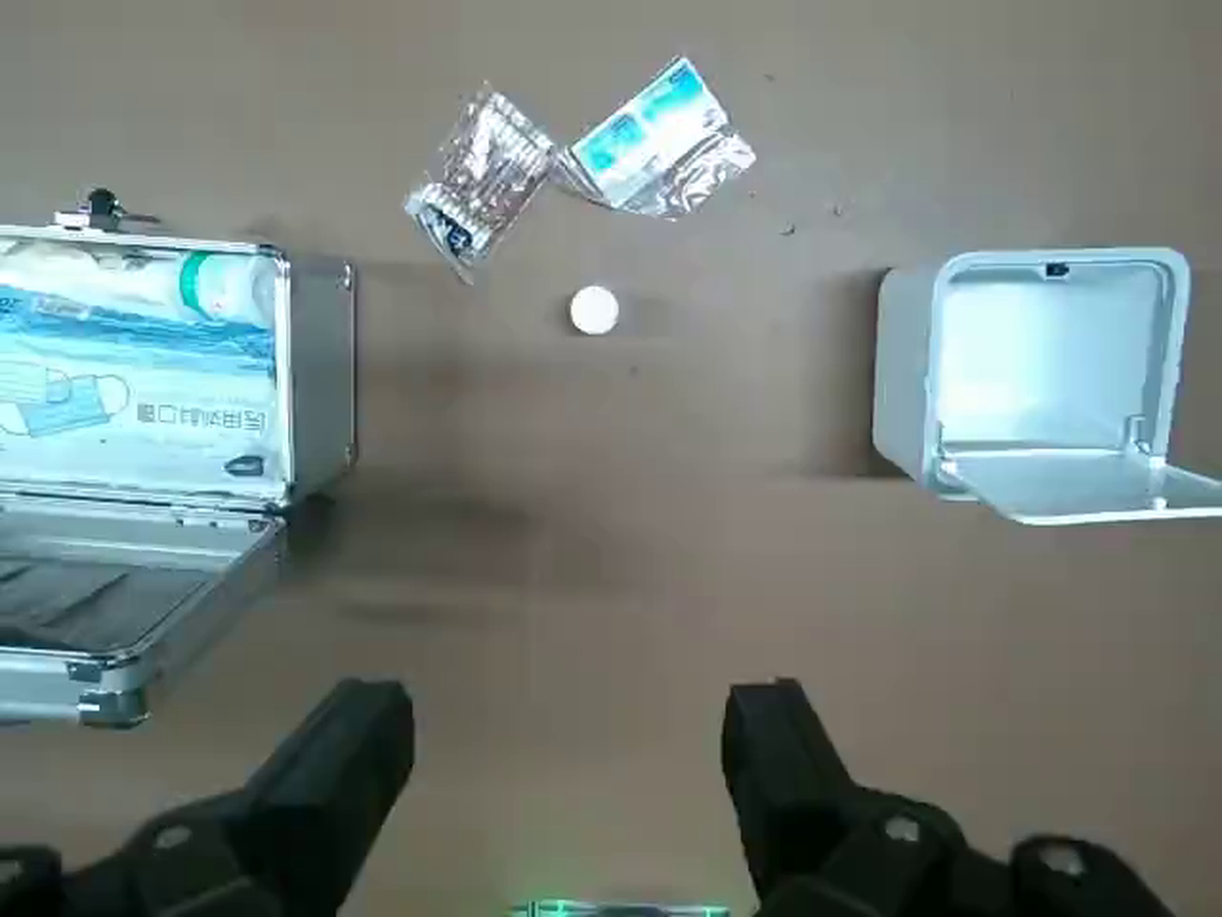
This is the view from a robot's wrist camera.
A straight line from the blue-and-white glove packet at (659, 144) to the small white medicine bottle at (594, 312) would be five inches long.
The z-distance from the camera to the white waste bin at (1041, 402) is twenty-one inches.
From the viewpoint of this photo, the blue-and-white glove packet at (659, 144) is twenty inches away.
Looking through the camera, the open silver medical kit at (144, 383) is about eighteen inches away.
